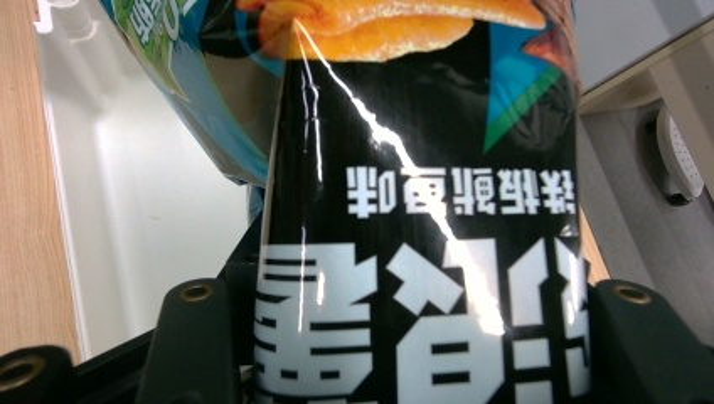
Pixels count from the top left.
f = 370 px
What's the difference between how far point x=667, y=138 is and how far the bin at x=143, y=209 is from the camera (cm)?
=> It's 117.6 centimeters farther away.
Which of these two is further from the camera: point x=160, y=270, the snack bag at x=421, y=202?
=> I think point x=160, y=270.
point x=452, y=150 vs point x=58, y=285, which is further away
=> Point x=58, y=285, I'd say.
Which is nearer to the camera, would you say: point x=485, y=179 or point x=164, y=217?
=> Looks like point x=485, y=179.
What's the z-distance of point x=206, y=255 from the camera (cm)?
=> I'd estimate 25.9 centimeters.
